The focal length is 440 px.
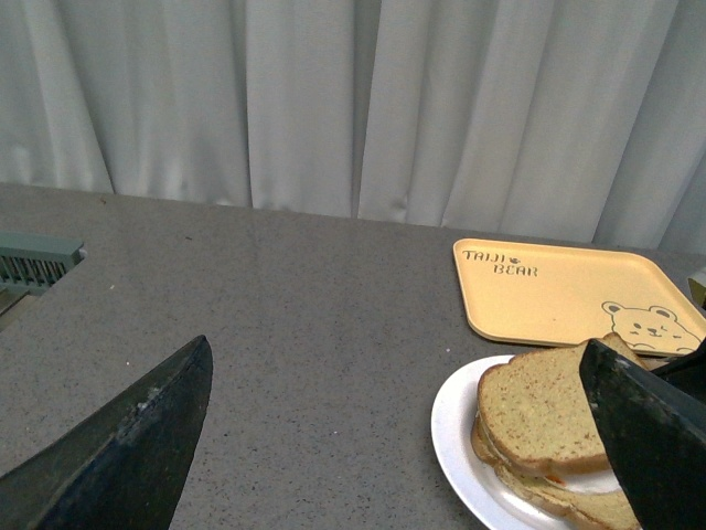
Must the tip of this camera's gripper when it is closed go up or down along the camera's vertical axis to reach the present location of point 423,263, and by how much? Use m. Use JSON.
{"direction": "up", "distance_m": 0.033}

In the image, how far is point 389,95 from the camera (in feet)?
2.054

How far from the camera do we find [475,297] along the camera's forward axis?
580 millimetres

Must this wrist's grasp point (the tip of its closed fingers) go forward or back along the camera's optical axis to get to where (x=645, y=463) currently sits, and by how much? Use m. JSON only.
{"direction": "back", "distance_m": 0.022}

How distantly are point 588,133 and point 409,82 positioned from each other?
10.51 inches

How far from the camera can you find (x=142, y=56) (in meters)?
0.662

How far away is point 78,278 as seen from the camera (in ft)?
1.886

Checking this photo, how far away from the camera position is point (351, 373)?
0.458 m

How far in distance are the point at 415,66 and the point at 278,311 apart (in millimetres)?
380

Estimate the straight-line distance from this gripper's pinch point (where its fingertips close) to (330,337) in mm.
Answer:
408

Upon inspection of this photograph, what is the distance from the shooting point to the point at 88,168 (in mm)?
765

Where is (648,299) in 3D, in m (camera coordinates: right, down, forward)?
(0.411, 0.039, 0.607)

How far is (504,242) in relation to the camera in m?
0.691

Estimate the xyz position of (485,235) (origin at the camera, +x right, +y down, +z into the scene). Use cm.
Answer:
(21.9, -5.9, 72.3)

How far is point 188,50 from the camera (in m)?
0.621

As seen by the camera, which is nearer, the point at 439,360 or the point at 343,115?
the point at 439,360

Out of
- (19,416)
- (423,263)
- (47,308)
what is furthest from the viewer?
(423,263)

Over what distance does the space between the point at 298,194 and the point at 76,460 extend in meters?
0.704

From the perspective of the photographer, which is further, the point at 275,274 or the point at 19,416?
the point at 275,274

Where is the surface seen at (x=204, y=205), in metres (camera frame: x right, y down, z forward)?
(-0.261, -0.116, 0.776)

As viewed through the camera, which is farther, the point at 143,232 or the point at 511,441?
the point at 143,232

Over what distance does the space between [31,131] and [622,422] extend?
942 millimetres

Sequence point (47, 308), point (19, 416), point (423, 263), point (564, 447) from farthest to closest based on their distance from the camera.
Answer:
point (423, 263) > point (47, 308) > point (19, 416) > point (564, 447)

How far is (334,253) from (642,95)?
18.90 inches

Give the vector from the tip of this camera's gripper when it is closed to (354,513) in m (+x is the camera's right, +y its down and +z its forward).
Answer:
(-0.007, 0.165, 0.234)

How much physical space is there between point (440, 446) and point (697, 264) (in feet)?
1.976

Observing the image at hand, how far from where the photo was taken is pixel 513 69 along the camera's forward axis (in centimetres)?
57.8
